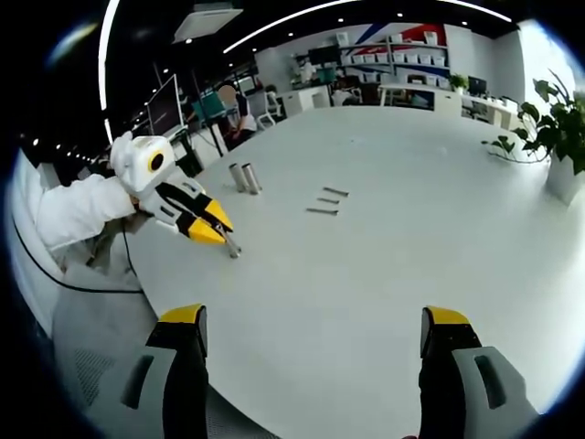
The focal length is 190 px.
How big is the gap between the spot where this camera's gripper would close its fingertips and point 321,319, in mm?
64

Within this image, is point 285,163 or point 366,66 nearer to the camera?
point 285,163

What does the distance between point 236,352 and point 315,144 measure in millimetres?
528

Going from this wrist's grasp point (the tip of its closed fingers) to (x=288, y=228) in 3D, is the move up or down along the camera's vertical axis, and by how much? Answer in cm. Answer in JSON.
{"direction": "up", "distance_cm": 5.6}

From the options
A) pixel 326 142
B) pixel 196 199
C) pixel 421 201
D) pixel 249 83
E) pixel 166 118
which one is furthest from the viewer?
pixel 249 83

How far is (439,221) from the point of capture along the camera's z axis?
22.9 cm

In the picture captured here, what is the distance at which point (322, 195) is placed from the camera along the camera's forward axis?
0.333 m

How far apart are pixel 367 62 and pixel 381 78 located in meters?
0.597

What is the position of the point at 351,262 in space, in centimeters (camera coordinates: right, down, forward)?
(5.6, 4.5, 22.1)

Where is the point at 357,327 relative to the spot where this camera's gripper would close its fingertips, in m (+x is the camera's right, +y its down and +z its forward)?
(0.048, 0.037, 0.038)

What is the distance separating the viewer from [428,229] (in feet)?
0.740

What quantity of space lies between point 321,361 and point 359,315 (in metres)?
0.060

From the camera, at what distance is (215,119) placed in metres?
1.589

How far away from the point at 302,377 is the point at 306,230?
0.633ft

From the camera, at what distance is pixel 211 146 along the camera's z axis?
1.867 metres

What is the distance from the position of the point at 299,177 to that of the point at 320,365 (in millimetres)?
342

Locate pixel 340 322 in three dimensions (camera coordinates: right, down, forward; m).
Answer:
(0.036, 0.096, 0.172)

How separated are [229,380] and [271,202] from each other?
29.1 cm

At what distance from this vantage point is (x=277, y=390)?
12.9 cm

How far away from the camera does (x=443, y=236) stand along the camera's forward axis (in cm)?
21.0

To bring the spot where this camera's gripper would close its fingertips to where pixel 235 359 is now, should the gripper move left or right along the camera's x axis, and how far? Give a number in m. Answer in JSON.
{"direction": "left", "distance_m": 0.076}

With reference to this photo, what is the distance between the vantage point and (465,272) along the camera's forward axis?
0.540ft

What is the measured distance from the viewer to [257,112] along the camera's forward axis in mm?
2355

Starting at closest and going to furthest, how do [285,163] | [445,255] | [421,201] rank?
[445,255] < [421,201] < [285,163]

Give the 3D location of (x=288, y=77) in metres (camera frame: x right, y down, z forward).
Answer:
(-0.419, -3.970, 4.141)

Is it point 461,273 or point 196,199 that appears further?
point 196,199

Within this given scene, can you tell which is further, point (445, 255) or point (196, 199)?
point (196, 199)
